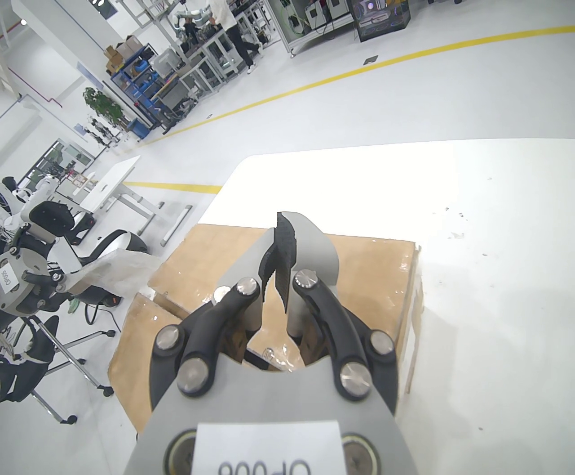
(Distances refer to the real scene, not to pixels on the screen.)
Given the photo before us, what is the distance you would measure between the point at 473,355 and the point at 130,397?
0.378 metres

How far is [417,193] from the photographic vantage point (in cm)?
34.5

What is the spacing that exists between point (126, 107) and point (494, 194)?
7.372 meters

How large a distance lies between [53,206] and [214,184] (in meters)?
1.938

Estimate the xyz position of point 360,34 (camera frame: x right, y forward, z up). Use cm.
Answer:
(90.6, 209.9, 207.8)

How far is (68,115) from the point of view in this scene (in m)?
5.137

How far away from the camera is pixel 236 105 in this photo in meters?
3.207

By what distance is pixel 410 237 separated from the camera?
1.040ft

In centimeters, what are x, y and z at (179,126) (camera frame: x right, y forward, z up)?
(-202.0, 445.7, 221.0)

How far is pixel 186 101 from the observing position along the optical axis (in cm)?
486.0

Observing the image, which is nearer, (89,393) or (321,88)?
(89,393)

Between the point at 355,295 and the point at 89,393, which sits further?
the point at 89,393

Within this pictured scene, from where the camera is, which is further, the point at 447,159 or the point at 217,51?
the point at 217,51

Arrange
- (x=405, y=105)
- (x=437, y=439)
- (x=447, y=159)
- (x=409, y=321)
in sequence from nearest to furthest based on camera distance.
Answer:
(x=409, y=321) < (x=437, y=439) < (x=447, y=159) < (x=405, y=105)

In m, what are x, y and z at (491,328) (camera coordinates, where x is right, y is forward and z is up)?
(0.242, 0.217, -0.107)

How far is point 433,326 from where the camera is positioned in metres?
0.248

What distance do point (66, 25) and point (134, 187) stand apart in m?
4.063

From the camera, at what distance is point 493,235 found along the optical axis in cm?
25.8

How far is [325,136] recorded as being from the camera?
161.0 centimetres

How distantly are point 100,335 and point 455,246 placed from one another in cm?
242.3

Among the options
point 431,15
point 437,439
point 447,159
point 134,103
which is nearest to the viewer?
point 437,439

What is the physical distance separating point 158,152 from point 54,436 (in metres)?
4.138

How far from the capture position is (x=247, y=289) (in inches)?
3.32
